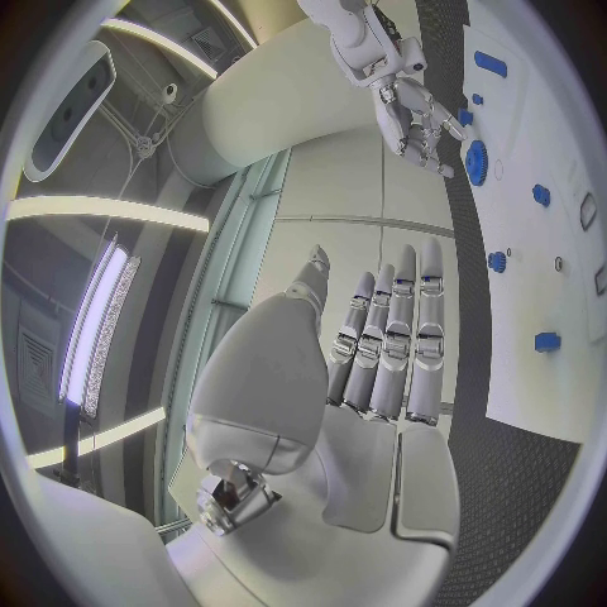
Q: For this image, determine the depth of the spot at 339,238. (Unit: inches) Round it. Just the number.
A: 43
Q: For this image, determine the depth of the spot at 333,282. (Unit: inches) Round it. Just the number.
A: 40
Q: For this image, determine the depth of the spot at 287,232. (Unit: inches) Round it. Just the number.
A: 50
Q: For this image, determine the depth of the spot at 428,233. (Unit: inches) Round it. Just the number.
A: 34
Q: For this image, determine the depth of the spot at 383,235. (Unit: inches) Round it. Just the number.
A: 38
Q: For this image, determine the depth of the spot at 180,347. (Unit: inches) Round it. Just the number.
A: 57
